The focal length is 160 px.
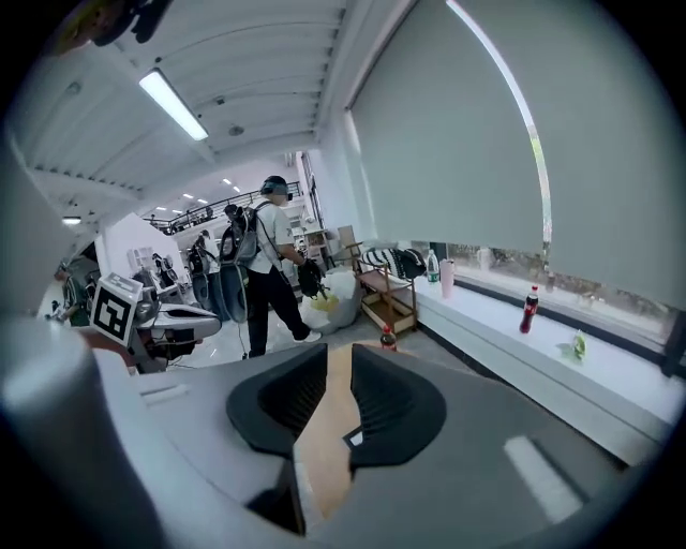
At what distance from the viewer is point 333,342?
4.793 ft

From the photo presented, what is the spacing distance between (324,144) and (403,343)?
10.107ft

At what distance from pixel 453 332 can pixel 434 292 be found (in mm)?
341

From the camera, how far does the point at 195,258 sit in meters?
1.970

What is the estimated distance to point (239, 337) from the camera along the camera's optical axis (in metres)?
1.848

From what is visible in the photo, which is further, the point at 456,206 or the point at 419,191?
the point at 419,191

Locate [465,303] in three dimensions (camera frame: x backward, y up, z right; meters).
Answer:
(-0.907, -0.228, 0.806)

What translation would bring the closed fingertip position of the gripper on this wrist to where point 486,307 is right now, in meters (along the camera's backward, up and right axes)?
(-0.700, -0.184, 0.900)

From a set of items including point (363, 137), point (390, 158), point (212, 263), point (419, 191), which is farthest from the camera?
point (212, 263)

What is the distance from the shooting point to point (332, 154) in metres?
2.158

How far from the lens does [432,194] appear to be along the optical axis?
105.8 centimetres

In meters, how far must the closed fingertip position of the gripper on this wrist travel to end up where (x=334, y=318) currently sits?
1.535

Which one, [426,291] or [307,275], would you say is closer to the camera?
[426,291]

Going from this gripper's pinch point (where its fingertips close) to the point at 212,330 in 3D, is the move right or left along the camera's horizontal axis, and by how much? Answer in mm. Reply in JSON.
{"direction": "left", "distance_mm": 203}

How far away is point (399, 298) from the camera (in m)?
1.583

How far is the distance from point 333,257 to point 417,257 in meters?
1.533

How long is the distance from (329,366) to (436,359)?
0.859 metres

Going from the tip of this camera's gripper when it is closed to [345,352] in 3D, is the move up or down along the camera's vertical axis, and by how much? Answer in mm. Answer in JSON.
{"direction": "down", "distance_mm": 339}

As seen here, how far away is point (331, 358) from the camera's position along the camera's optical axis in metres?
0.692

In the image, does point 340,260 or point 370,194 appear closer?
point 370,194

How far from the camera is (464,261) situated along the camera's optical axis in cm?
111.9

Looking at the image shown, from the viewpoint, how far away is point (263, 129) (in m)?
1.983

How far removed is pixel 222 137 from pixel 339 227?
2.513 meters

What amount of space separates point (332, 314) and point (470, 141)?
5.656 ft

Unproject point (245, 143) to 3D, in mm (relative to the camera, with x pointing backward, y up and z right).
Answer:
(-2196, 2258, -1738)

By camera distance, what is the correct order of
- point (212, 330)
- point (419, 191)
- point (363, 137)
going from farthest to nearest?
point (363, 137)
point (419, 191)
point (212, 330)

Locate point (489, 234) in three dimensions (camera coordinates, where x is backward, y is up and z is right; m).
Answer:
(-0.734, 0.202, 0.840)
